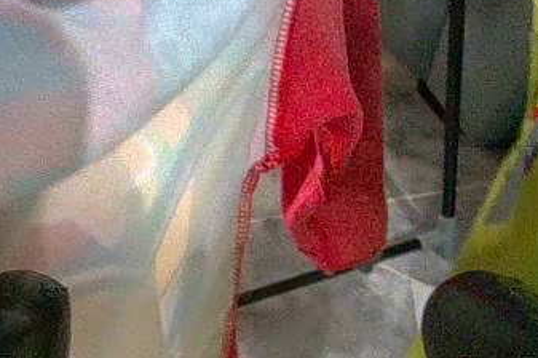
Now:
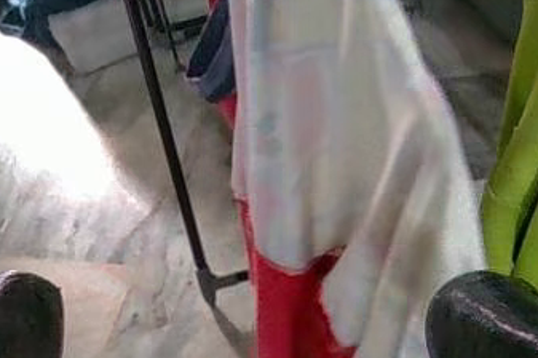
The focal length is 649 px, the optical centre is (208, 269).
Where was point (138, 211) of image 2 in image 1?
out of view
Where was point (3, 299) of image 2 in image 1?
on the gripper
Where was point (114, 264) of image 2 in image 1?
out of view
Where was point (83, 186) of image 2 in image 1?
out of view
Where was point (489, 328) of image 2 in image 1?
on the gripper
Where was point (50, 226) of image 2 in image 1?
out of view
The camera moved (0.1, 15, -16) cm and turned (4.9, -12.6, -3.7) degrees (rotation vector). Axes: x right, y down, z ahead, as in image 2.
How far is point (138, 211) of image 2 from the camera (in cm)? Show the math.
Same point in image 1: out of view, so can't triangulate
Depth by eye: about 117.7 cm
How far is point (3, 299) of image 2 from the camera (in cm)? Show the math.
Same point in image 1: it moves with the camera, so can't triangulate
Depth by eye: about 8.4 cm
